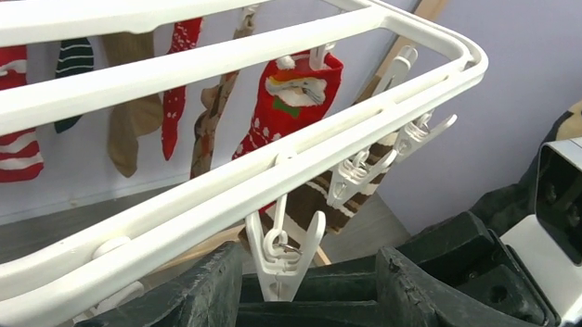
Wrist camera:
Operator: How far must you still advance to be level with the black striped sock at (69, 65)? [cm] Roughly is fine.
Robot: The black striped sock at (69, 65): 31 cm.
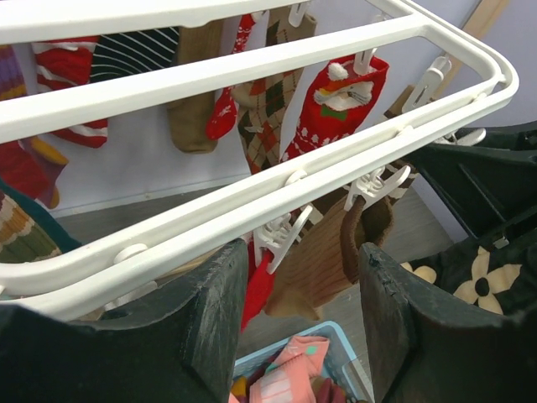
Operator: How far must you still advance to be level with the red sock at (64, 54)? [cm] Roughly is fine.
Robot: The red sock at (64, 54): 30 cm.
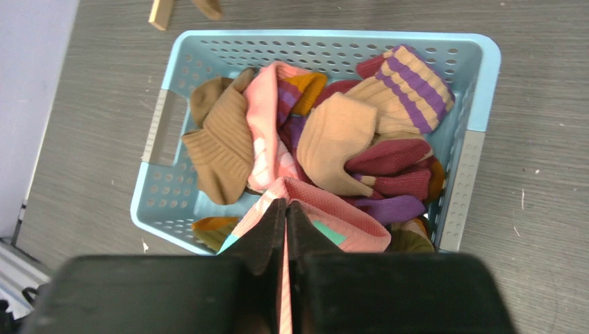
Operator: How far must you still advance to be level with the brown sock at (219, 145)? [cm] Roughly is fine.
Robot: The brown sock at (219, 145): 14 cm.
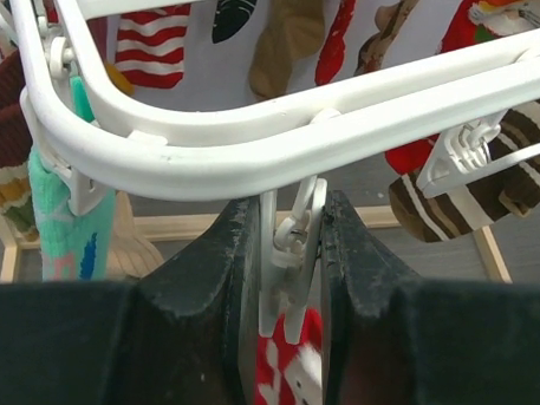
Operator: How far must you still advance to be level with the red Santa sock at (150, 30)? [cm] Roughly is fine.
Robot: The red Santa sock at (150, 30): 32 cm.
